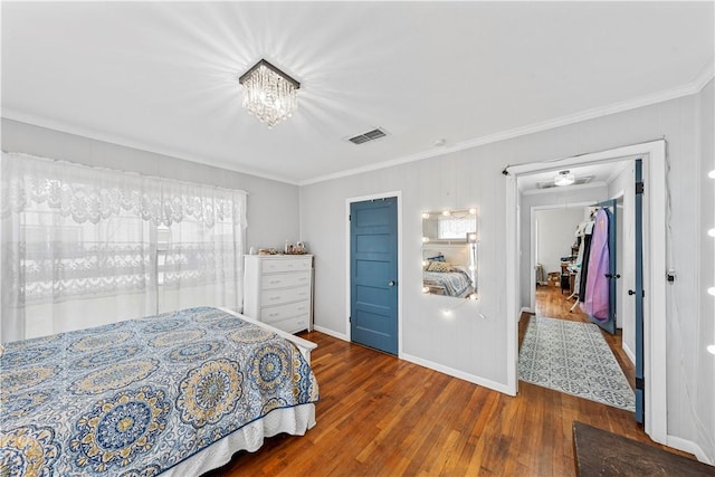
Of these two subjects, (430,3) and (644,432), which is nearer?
(430,3)

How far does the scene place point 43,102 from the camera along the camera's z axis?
6.59ft

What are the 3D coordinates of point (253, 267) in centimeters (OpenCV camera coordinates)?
(-143, 40, 355)

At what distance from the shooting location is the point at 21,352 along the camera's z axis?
1729 millimetres

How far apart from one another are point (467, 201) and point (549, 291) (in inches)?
232

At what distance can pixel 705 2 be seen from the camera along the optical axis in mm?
1159

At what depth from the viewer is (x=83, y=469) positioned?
1.16 metres

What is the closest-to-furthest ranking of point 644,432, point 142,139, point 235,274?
point 644,432 → point 142,139 → point 235,274

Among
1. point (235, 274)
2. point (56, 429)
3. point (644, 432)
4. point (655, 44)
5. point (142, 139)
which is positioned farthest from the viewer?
point (235, 274)

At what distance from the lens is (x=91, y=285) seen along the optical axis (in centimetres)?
249

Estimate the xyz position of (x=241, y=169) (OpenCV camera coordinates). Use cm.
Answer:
(-164, -99, 369)

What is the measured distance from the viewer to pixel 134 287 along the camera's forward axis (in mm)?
2736

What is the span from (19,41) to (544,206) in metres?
6.34

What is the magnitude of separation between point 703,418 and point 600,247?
3231mm

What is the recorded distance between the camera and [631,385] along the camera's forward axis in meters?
2.51

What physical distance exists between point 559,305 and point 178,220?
276 inches

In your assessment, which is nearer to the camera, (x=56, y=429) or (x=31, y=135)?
(x=56, y=429)

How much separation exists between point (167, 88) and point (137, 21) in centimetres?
62

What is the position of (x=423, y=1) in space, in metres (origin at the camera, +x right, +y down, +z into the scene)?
(0.30, -1.05, 1.15)

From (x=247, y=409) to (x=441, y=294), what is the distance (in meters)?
2.15

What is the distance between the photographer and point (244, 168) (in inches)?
145

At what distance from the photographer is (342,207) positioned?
12.9 ft

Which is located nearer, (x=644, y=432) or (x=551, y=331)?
(x=644, y=432)
